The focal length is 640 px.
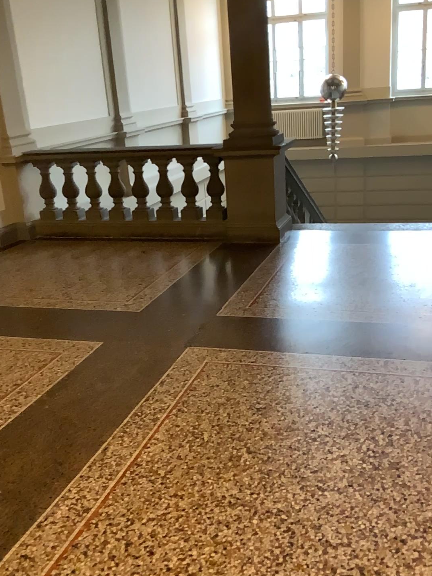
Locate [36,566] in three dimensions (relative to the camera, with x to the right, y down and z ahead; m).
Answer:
(-0.60, 0.92, 2.10)

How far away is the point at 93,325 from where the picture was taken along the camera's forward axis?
421cm

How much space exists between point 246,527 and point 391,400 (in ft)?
3.63

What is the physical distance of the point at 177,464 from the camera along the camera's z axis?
262 centimetres

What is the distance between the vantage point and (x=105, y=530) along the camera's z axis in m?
2.25

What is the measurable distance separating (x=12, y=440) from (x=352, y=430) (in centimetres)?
153

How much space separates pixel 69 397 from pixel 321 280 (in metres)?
2.29

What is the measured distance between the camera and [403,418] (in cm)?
282

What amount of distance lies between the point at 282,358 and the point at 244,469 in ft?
3.53

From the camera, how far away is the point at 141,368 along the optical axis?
11.6 ft

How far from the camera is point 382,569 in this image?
6.47ft

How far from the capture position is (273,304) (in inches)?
172

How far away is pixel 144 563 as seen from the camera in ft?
6.81

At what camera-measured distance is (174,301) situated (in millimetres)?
4548

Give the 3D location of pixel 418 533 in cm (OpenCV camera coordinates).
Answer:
(68, 83, 211)

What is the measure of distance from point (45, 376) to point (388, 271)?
2.76 meters

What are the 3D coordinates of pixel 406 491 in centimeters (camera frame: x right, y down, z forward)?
(71, 75, 233)
